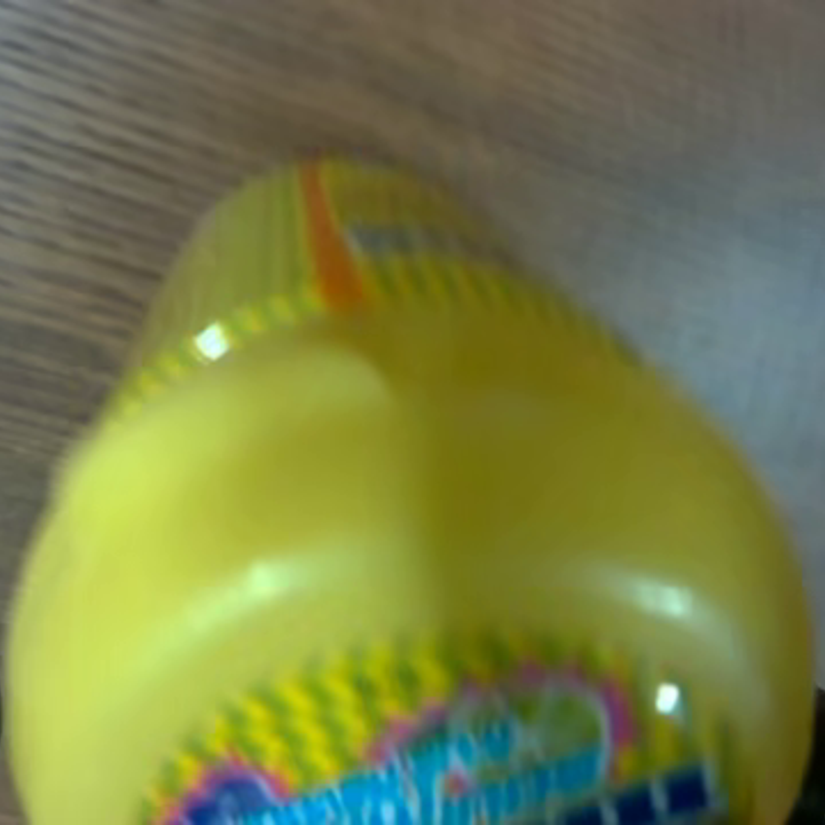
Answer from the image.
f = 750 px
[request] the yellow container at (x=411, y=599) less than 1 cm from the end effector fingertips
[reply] No
